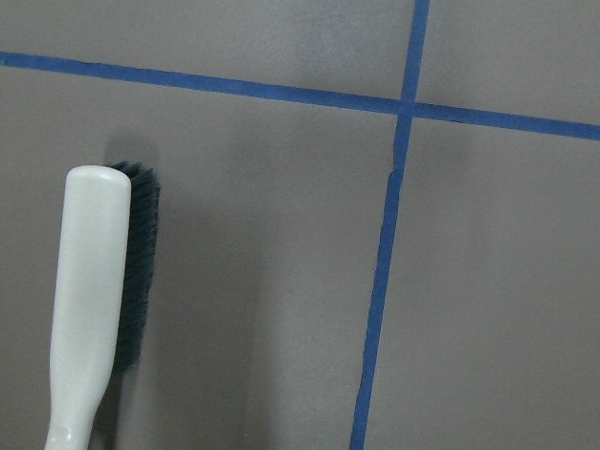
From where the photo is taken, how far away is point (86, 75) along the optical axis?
0.31 meters

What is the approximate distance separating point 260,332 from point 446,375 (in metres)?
0.14

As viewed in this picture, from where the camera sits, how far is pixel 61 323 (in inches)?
11.17

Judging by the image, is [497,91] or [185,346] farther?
[185,346]

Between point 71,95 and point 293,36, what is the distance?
16.3cm

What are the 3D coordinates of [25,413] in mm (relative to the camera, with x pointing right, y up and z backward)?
(-205, -141, -329)

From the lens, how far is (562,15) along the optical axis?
0.30m

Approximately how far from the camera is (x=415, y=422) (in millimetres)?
316

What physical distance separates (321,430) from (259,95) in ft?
0.80

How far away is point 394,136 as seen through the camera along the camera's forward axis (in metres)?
0.31

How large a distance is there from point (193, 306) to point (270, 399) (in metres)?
0.09

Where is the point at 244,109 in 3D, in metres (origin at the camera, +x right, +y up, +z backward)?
(-0.039, 0.081, -0.310)

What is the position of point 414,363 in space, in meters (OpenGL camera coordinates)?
(0.082, -0.099, -0.314)

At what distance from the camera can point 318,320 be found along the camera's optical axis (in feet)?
1.04

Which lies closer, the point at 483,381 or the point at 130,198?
the point at 130,198

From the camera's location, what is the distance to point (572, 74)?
29.8 centimetres

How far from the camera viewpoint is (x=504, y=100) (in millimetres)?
301

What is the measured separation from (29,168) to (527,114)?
0.35 meters

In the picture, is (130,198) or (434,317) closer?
(130,198)

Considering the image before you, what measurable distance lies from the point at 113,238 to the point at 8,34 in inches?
6.78

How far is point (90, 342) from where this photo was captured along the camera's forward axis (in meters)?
0.29
